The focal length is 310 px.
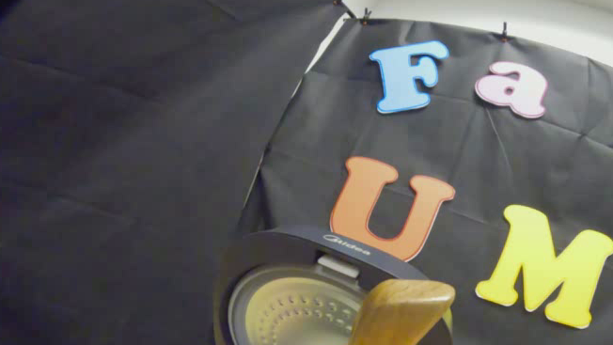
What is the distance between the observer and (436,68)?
919mm

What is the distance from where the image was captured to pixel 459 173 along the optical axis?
76.6cm

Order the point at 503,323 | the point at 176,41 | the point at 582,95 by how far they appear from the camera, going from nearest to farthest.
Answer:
the point at 503,323 → the point at 582,95 → the point at 176,41

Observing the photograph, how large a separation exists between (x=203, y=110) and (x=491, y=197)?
0.94 m

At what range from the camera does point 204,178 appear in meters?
0.88

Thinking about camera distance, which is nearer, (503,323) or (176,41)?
(503,323)

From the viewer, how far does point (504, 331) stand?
1.739 feet

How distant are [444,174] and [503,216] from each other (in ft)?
0.70

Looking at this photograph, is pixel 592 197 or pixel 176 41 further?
pixel 176 41

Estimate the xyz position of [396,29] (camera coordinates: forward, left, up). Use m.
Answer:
(1.049, -0.316, 0.673)

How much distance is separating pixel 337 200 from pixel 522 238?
0.53 metres

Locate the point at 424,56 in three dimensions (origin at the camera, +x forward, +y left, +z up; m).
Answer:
(0.946, -0.387, 0.490)

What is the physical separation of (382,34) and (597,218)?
1.05 m

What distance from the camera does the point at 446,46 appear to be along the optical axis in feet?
3.13

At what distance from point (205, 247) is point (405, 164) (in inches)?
24.84

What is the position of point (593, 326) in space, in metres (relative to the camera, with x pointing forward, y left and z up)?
(0.398, -0.733, -0.410)

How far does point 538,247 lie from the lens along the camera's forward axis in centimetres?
58.8

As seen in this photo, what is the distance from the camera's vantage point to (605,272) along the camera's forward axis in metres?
0.46

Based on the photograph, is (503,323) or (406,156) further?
(406,156)

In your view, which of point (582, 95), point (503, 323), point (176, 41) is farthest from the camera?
point (176, 41)

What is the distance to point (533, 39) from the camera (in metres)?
0.84

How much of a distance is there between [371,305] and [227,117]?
3.097 ft

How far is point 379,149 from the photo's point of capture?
2.832 ft
